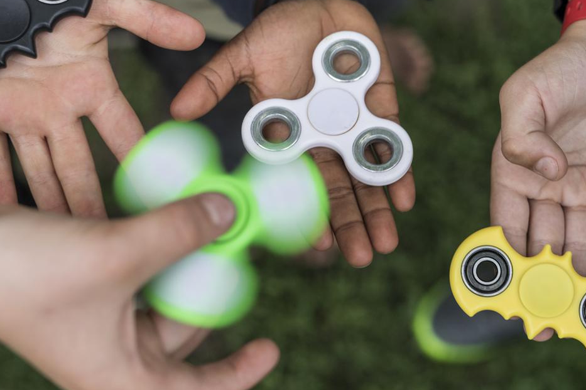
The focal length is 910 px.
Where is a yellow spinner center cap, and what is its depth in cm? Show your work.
Location: (546, 290)
Edges: (524, 274), (569, 306)
Size in the image = √((569 - 524)² + (306 - 274)²) = 55 px
Real size ≈ 2.6 cm
Depth = focal length × real size / size in the image = 910 × 2.6 / 55 = 43.0 cm
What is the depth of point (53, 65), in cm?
45.7
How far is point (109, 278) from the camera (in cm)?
36.2
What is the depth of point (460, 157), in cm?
69.3
